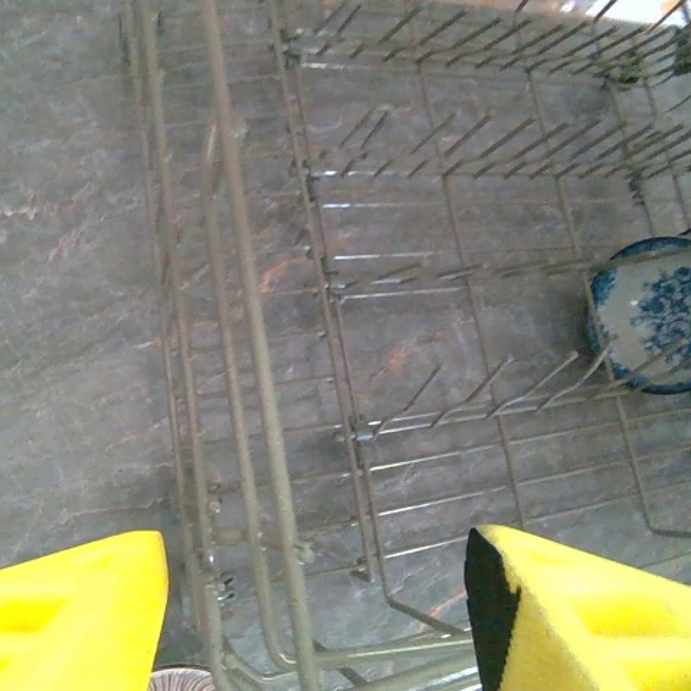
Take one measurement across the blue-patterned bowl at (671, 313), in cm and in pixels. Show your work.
Real span ≈ 12.3 cm
Opposite edges: (667, 394), (676, 236)
Apparent span = √((676 - 667)² + (394 - 236)²) = 158 px
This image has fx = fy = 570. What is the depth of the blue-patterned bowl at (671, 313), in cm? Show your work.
Distance = focal length · real span / apparent span = 570 · 12.3 / 158 = 44.4 cm
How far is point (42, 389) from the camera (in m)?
0.350
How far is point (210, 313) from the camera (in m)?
0.393
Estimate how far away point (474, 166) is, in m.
0.495
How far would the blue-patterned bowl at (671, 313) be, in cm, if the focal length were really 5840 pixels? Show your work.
Distance = focal length · real span / apparent span = 5840 · 12.3 / 158 = 454.6 cm
